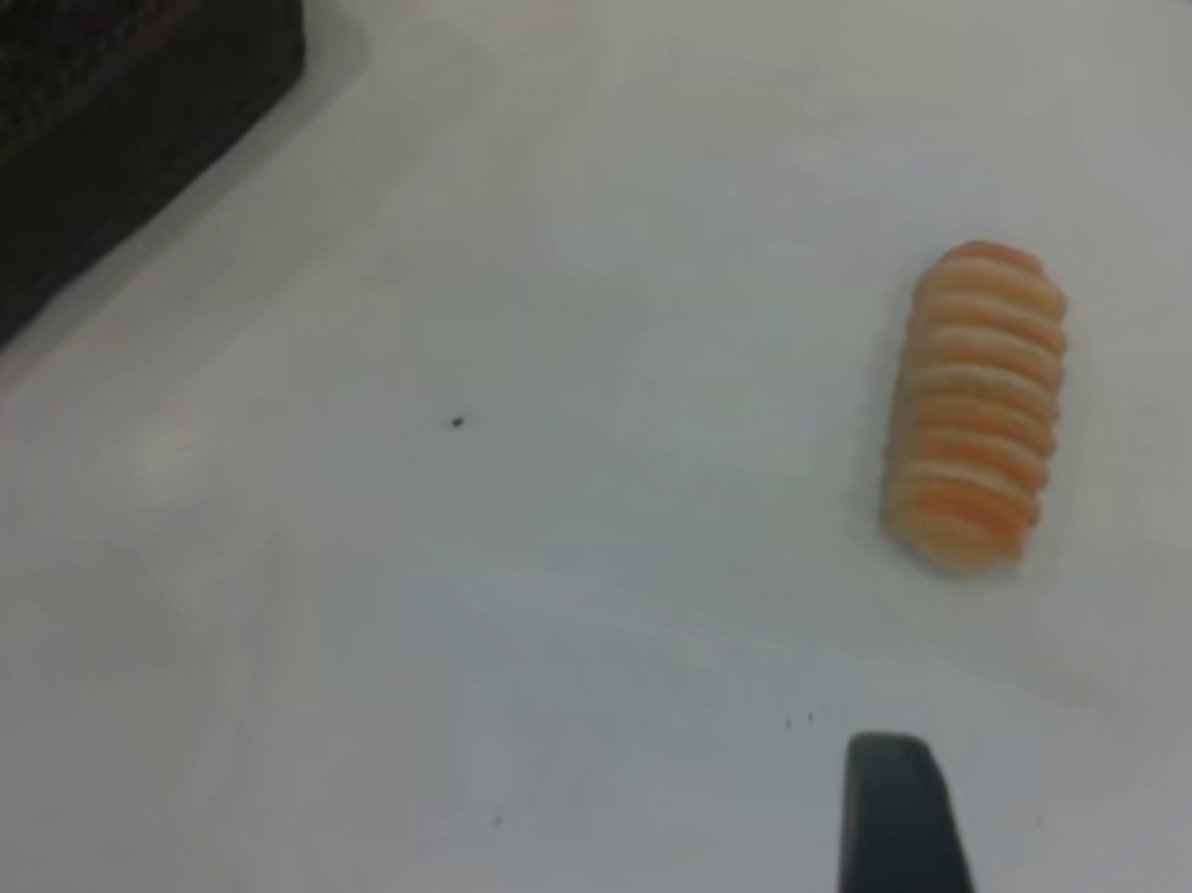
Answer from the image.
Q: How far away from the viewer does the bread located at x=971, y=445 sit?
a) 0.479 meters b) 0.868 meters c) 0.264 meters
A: a
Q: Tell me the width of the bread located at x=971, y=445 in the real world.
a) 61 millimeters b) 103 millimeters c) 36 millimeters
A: a
